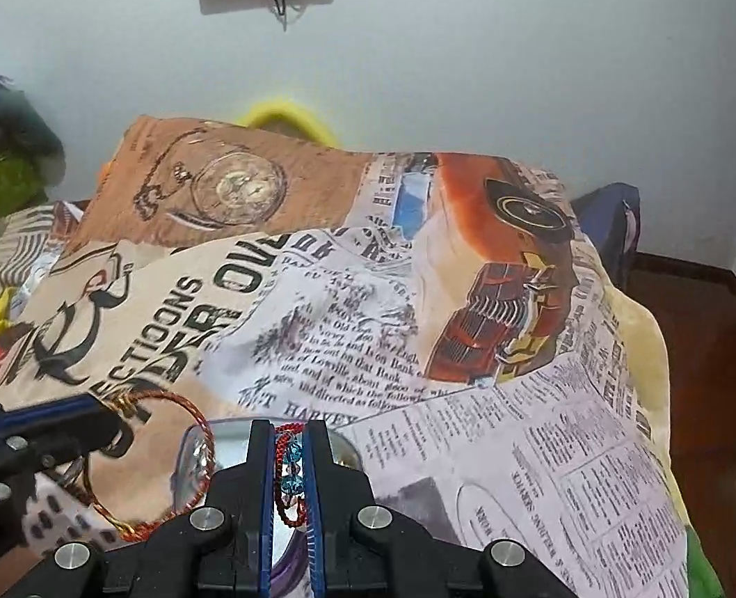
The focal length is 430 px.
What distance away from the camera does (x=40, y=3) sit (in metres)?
0.935

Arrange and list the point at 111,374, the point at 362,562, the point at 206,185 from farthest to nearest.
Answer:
the point at 206,185, the point at 111,374, the point at 362,562

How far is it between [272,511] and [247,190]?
0.534 metres

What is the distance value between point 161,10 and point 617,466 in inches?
60.66

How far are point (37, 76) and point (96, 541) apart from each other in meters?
1.738

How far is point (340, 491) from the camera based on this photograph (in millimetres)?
86

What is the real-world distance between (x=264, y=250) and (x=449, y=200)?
327 millimetres

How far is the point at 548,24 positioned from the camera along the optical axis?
1.059 metres

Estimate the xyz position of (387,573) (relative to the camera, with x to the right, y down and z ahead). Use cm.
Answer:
(0.6, 4.8, 6.5)

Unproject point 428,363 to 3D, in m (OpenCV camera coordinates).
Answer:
(0.046, 0.047, 0.317)

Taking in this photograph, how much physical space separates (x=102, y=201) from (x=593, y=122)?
4.730 ft

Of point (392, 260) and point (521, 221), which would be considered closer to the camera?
point (392, 260)

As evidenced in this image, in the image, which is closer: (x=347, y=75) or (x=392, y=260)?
(x=392, y=260)

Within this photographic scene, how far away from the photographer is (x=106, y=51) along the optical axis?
3.614ft

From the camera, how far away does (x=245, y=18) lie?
1088 mm

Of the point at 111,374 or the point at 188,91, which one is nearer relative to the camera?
the point at 111,374

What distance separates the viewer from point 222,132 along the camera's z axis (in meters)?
0.633

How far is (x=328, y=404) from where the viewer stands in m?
0.277

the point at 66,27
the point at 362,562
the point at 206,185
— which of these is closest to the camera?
the point at 362,562

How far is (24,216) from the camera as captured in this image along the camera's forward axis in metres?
0.837

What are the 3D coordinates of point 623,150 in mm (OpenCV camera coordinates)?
(941, -532, 1279)

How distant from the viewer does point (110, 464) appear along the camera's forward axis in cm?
20.1

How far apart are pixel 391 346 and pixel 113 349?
0.210 metres
